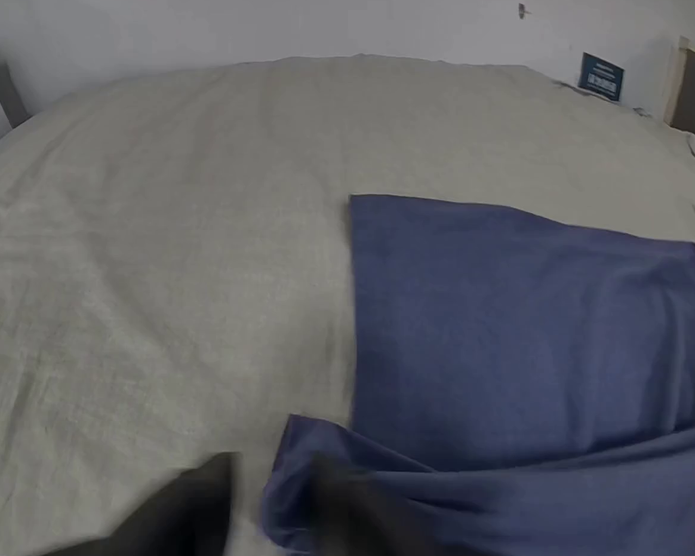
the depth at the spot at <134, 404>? 0.138 m
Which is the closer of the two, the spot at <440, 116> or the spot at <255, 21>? the spot at <440, 116>
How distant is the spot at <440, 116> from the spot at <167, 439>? 0.439 m
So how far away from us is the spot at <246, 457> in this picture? 0.129 m
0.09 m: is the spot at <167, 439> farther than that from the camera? yep
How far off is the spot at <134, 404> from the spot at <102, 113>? 0.617 m
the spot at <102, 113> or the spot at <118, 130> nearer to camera the spot at <118, 130>
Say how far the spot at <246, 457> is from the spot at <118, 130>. 0.494 m
